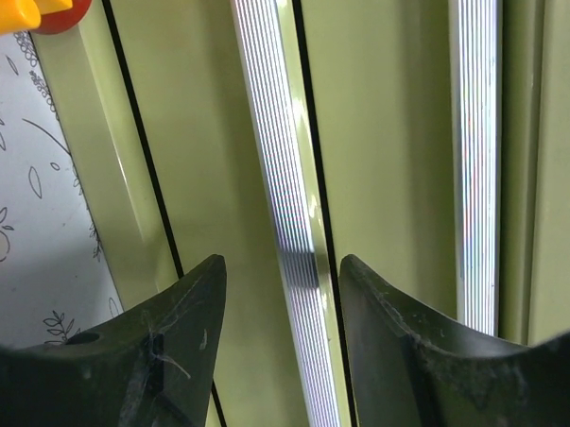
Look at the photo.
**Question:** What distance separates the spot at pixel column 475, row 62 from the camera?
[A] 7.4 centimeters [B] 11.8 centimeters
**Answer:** [B]

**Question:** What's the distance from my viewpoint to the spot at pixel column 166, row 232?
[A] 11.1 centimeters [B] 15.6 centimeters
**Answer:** [B]

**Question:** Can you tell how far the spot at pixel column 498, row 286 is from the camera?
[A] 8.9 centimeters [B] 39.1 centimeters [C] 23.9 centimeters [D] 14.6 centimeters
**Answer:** [D]

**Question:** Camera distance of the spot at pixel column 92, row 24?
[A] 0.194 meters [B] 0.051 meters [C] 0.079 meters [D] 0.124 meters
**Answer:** [D]

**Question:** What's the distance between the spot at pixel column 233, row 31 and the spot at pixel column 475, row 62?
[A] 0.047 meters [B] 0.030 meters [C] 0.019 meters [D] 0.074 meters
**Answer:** [D]

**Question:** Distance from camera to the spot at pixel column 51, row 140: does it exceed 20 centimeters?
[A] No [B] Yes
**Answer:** [A]

